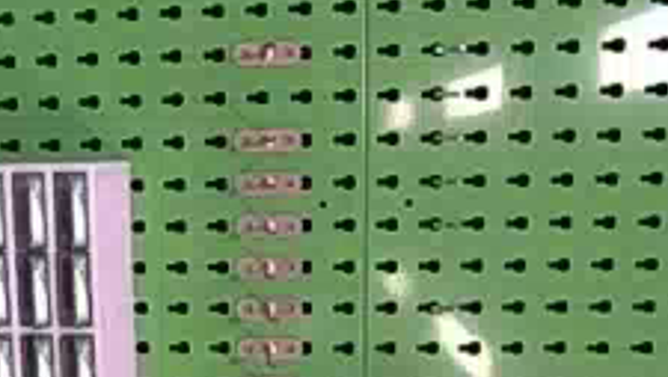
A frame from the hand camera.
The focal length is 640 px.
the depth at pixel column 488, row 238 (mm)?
781 mm
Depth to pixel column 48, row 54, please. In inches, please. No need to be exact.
28 in
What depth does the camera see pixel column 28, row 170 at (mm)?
578 mm
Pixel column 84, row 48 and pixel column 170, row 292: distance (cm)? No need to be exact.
31 cm
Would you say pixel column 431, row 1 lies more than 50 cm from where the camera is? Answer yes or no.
Yes
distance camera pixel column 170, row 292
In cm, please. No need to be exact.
75 cm
